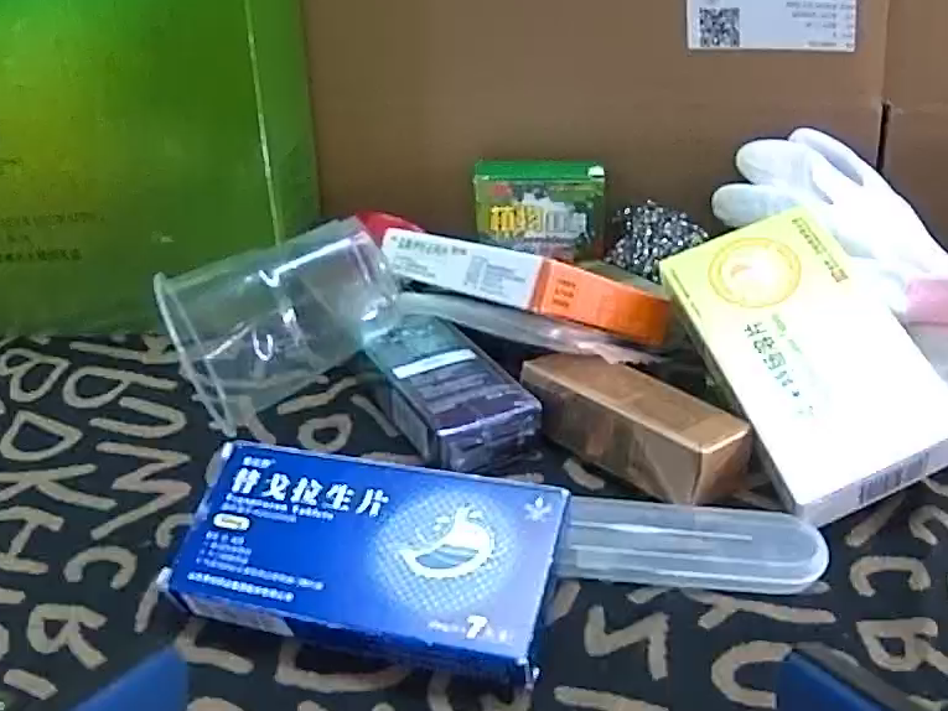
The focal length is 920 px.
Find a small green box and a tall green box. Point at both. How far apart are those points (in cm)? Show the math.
Small green box: pixel (538, 205), depth ≈ 41.5 cm
Tall green box: pixel (42, 105), depth ≈ 34.4 cm
Offset in the image plane ≈ 21.6 cm
Depth offset = 41.5 − 34.4 = 7.1 cm
Distance = √(offset in the image plane² + depth offset²) = √(21.6² + 7.1²) = 22.7 cm
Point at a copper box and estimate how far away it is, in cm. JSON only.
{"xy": [637, 427], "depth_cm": 29.8}
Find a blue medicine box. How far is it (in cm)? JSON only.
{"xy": [371, 564], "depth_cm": 25.3}
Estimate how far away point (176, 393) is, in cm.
37.0
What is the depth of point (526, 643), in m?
0.233
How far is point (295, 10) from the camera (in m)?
0.376
